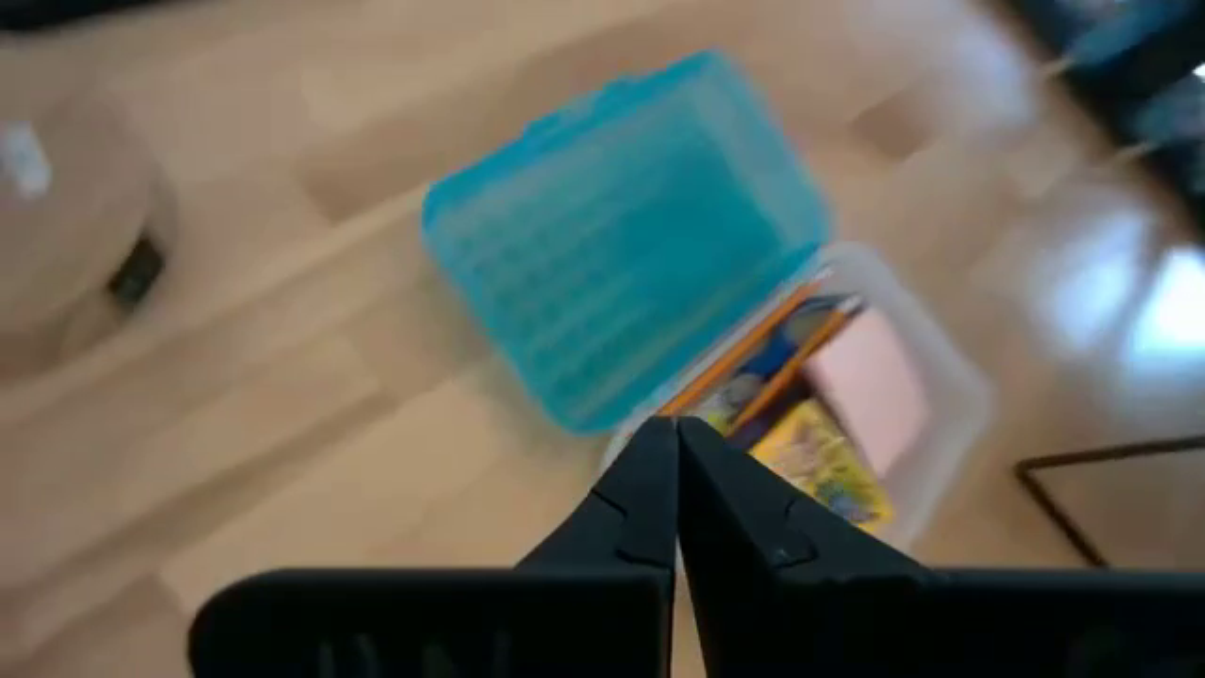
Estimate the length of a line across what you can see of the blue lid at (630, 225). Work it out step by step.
Actual size: about 14.9 cm
Edge pixels: (552, 115), (714, 342)
Size in pixels = sqrt((714 - 552)^2 + (342 - 115)^2) = 279 px
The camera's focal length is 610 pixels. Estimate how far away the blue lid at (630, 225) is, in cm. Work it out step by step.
Distance = focal length * actual size / size in pixels = 610 * 14.9 / 279 = 32.6 cm
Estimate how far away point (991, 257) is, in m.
0.467
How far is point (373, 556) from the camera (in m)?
0.253
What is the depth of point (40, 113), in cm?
23.6
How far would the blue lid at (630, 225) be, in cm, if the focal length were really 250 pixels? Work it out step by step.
Distance = focal length * actual size / size in pixels = 250 * 14.9 / 279 = 13.4 cm
